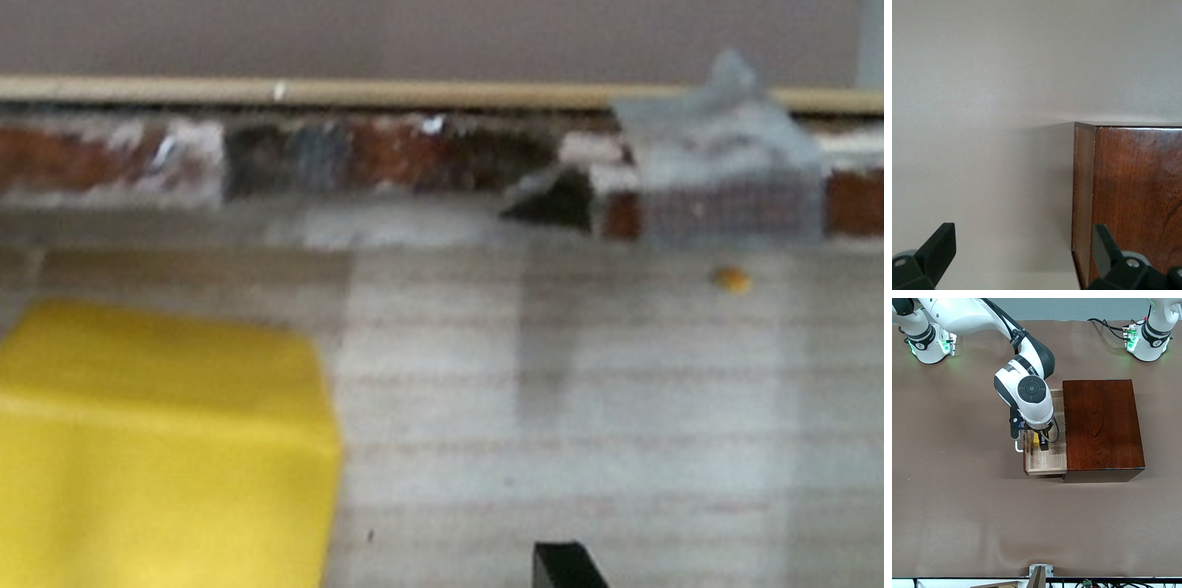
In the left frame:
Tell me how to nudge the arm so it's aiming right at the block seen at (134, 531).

left by 1.1 centimetres / up by 2.1 centimetres

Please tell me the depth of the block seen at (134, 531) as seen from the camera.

about 12.9 centimetres

